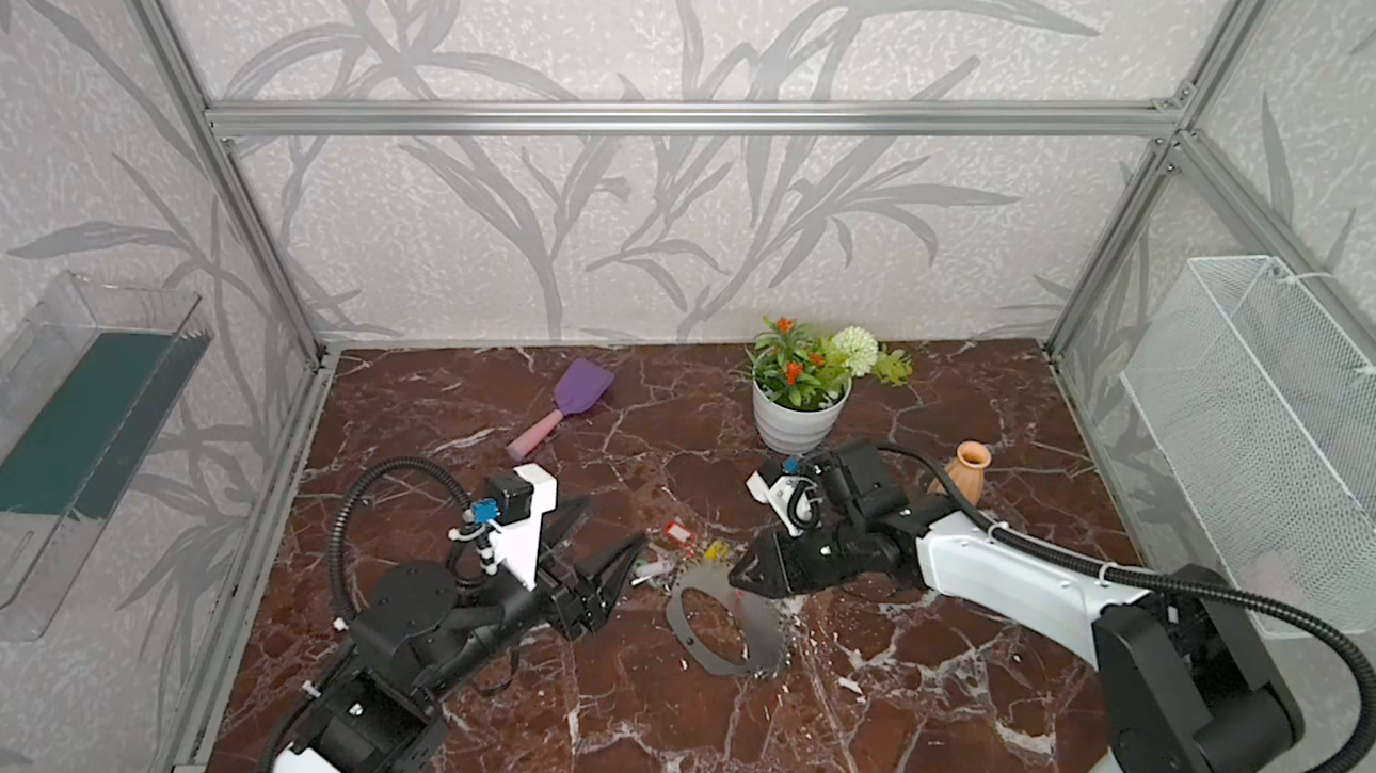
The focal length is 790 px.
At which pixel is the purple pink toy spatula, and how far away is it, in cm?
(584, 384), 117.5 cm
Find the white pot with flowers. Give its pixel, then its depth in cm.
(800, 384), 99.5 cm
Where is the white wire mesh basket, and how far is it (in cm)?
(1316, 522), 77.7 cm
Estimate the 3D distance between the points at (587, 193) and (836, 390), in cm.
43.1
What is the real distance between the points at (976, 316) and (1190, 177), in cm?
34.5
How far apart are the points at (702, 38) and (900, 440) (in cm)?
59.3
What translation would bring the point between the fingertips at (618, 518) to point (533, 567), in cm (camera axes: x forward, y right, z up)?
-8.3, -6.1, -2.7
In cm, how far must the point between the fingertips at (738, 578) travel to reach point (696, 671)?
12.1
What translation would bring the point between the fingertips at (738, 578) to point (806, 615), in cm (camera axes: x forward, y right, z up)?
6.2, 8.9, -5.8
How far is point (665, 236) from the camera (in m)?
1.128
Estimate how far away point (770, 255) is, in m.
1.154
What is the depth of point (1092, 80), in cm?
94.7
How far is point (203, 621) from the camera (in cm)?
98.9
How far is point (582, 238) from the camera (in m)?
1.123
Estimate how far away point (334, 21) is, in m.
0.887
